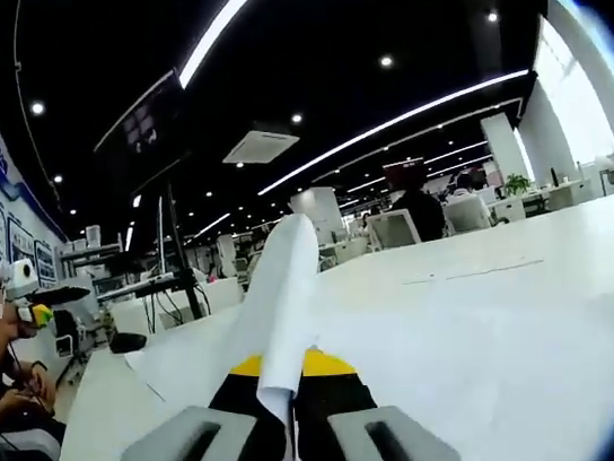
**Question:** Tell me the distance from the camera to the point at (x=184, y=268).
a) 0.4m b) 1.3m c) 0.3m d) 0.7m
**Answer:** d) 0.7m

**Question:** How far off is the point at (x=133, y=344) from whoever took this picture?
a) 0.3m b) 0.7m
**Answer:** a) 0.3m

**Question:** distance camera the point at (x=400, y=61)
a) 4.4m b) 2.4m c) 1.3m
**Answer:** b) 2.4m

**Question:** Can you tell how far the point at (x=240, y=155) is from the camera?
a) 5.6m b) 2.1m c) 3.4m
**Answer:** c) 3.4m

